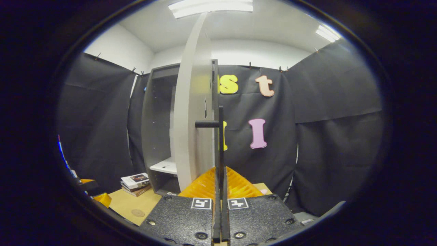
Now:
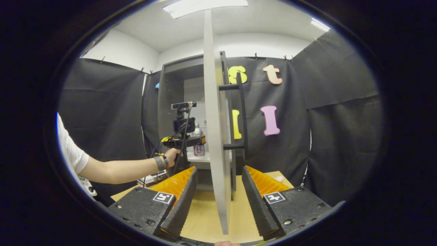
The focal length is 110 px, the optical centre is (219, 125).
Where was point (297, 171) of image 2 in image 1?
[281, 183]
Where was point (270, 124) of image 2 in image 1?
[258, 137]
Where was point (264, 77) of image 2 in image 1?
[256, 88]
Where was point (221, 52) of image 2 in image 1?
[213, 61]
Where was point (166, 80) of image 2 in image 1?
[153, 87]
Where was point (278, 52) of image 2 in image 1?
[274, 62]
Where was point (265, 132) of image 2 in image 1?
[252, 145]
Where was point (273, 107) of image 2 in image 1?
[262, 120]
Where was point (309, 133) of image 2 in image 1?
[296, 147]
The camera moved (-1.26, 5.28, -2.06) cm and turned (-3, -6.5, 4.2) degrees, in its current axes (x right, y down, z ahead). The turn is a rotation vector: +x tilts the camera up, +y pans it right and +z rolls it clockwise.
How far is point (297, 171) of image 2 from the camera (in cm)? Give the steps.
In image 1: (281, 183)
Lens distortion: too large to triangulate
Estimated depth ~ 82.8 cm
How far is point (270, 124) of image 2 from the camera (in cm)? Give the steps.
In image 1: (258, 137)
Lens distortion: too large to triangulate
Estimated depth ~ 87.8 cm
